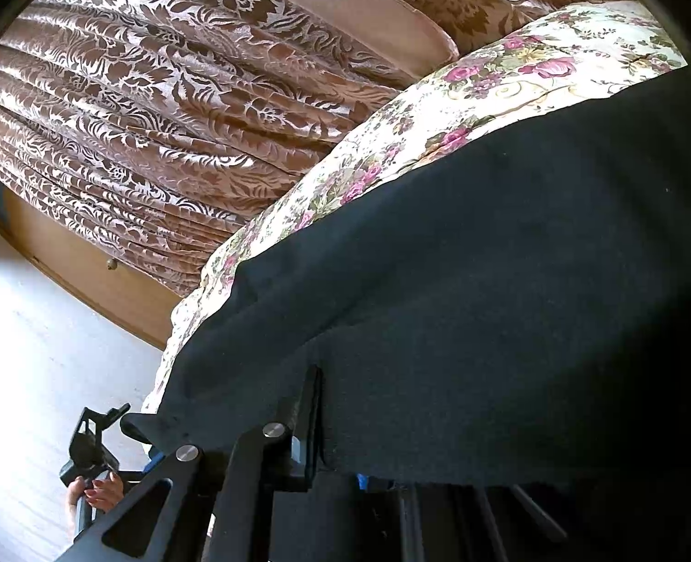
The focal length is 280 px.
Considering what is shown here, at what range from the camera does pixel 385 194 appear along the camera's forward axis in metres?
0.170

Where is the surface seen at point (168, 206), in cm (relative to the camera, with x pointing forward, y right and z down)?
(63.3, -47.3, -21.0)

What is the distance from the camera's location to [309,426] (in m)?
0.069

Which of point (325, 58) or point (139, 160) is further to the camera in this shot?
point (139, 160)

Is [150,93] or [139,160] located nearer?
[150,93]

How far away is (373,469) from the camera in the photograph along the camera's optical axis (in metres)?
0.059

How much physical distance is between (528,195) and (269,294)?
0.575ft

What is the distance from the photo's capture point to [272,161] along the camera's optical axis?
1.809ft

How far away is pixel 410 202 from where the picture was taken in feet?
0.498

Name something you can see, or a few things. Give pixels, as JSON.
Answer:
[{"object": "pants", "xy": [479, 301]}]

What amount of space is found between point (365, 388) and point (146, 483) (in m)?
0.073

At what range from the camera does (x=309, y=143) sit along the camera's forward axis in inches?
20.83

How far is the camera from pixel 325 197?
34.3 cm

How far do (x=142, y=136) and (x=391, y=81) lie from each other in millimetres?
527

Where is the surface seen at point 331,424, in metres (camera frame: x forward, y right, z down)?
(0.077, -0.004, 0.043)

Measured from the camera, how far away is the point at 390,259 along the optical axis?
0.152 meters

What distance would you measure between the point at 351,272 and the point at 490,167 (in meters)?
0.101

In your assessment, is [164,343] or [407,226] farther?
[164,343]
